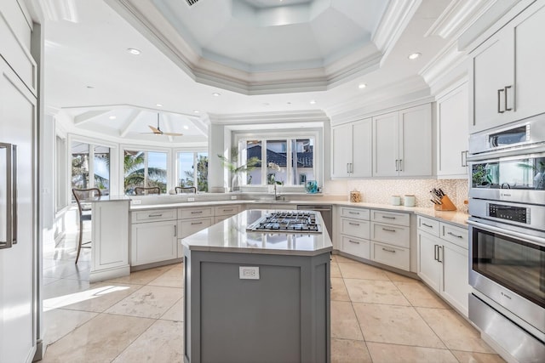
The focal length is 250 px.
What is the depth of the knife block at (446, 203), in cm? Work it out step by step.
Opposite edges: (434, 207), (456, 207)
True size ~ 28.5 cm
Size in pixels = 456 - 434 = 22 px
Distance from the camera = focal length * true size / size in pixels = 250 * 28.5 / 22 = 323.9 cm
